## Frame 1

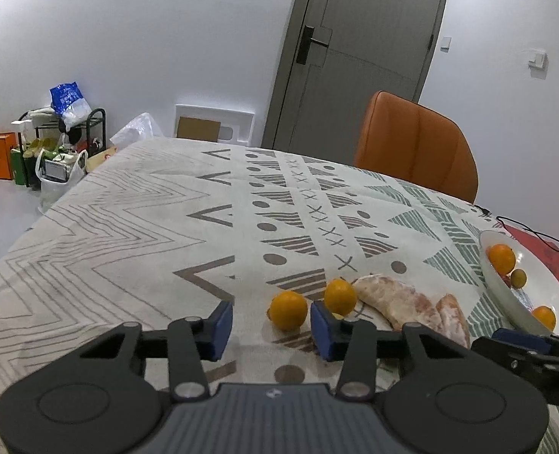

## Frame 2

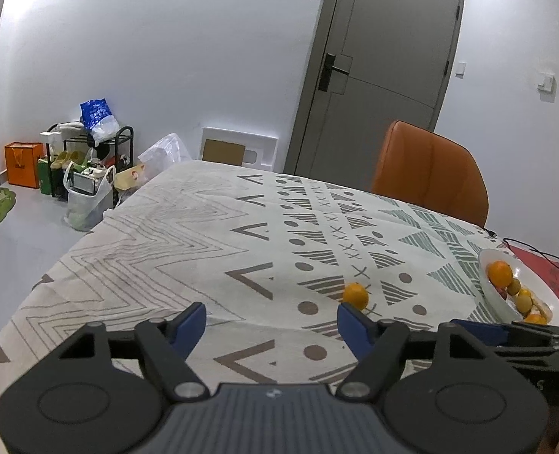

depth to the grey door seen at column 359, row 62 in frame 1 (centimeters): 139.4
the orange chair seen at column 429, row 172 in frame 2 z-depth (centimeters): 78.8
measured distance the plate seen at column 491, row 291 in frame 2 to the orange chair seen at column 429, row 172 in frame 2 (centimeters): 61.7
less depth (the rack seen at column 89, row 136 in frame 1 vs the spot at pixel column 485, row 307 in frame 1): spot at pixel column 485, row 307 in frame 1
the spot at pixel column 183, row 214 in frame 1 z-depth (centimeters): 25.3
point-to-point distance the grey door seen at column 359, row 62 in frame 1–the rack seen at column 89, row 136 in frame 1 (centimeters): 161.3
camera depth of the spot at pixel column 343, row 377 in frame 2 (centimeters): 18.1
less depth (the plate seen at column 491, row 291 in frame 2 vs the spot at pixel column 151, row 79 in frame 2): plate seen at column 491, row 291 in frame 2
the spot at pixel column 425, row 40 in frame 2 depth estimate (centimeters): 130.7
